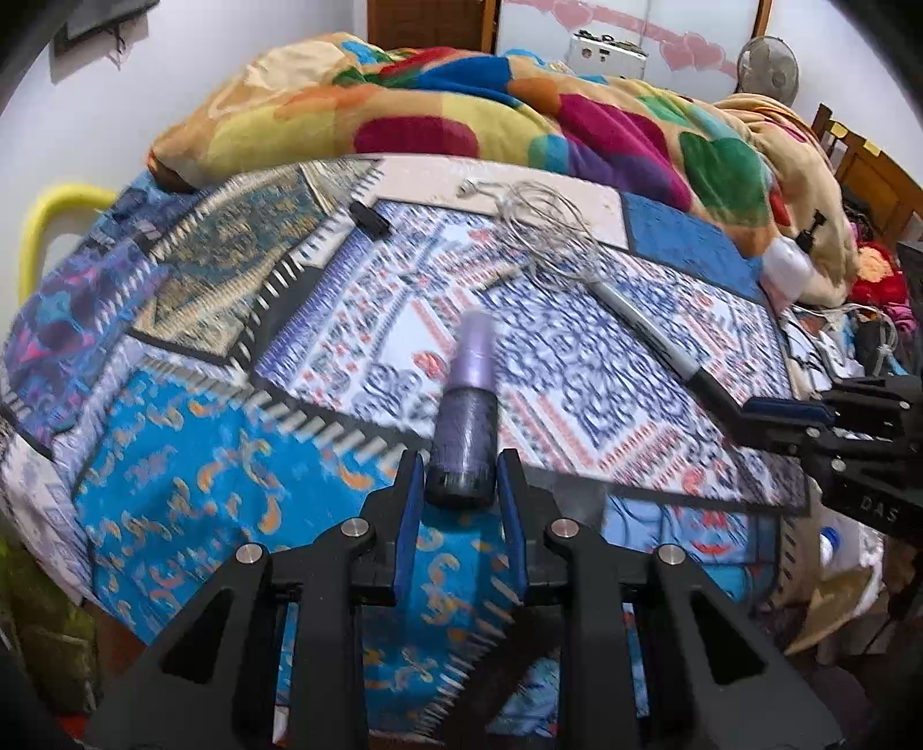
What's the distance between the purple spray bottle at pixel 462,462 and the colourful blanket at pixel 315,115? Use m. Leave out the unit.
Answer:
0.408
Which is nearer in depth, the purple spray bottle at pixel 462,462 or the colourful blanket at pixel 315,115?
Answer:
purple spray bottle
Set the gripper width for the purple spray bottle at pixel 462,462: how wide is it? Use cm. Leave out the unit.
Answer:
2.3
